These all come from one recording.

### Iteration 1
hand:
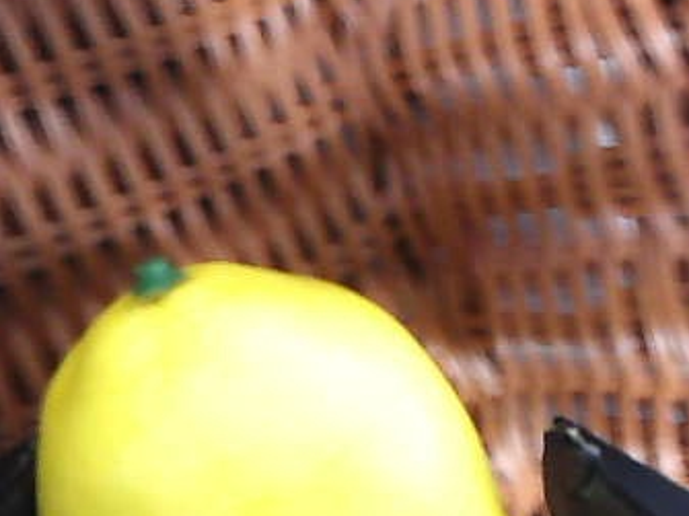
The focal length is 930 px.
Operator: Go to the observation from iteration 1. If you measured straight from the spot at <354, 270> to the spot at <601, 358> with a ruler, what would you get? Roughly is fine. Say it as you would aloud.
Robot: Forty-one millimetres.

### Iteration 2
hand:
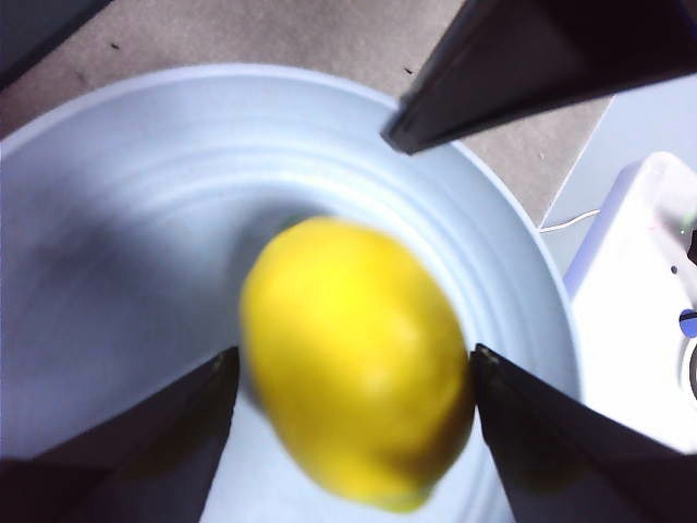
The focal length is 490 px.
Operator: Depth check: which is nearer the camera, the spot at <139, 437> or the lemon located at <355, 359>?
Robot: The spot at <139, 437>.
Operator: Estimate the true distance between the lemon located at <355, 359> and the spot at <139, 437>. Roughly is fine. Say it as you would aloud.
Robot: Forty-nine millimetres.

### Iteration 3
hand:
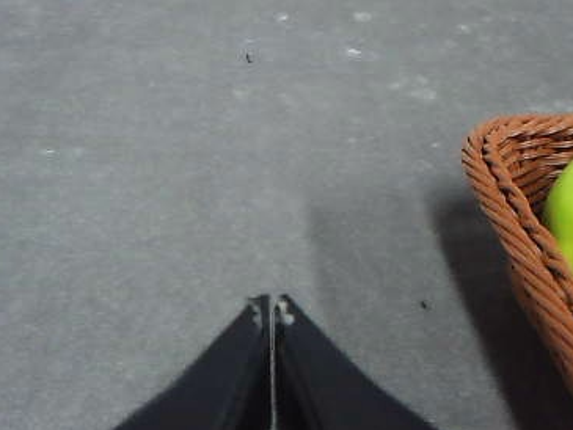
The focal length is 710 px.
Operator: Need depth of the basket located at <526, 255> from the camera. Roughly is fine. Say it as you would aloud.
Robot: Two hundred thirty-three millimetres.

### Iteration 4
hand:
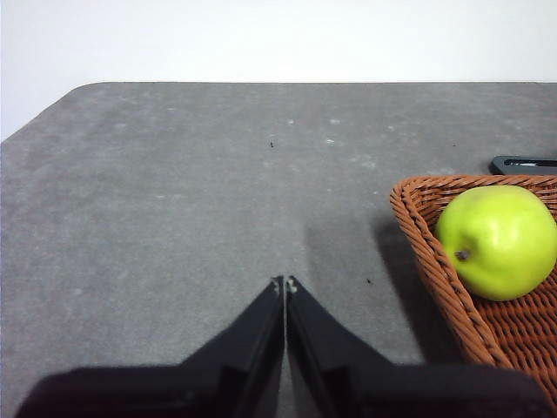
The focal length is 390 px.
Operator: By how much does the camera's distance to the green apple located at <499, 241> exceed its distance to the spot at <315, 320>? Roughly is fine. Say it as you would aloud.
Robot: One hundred thirty-three millimetres.
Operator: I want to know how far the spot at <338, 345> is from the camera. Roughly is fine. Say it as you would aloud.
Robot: Eighty-six millimetres.
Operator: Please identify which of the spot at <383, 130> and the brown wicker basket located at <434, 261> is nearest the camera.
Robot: The brown wicker basket located at <434, 261>.
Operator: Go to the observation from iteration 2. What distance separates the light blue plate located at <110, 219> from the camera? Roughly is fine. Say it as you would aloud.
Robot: One hundred ninety-three millimetres.
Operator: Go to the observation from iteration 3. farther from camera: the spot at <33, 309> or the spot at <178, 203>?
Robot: The spot at <178, 203>.
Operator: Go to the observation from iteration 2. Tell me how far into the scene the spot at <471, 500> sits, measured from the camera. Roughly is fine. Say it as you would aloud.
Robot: Two hundred eight millimetres.
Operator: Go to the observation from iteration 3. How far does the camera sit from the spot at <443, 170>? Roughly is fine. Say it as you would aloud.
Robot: Three hundred ninety millimetres.
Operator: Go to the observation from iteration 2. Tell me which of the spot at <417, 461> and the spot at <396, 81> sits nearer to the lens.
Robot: The spot at <417, 461>.
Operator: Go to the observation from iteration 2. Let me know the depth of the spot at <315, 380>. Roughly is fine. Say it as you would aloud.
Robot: One hundred twenty millimetres.
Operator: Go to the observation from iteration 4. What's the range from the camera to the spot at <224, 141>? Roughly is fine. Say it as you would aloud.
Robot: Five hundred twelve millimetres.
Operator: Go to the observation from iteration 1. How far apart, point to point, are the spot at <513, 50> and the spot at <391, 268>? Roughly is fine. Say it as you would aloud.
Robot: Forty-three millimetres.
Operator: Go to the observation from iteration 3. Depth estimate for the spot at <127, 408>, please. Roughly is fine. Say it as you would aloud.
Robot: Two hundred fifty-eight millimetres.
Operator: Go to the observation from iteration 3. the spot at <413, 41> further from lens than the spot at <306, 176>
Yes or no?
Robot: Yes.
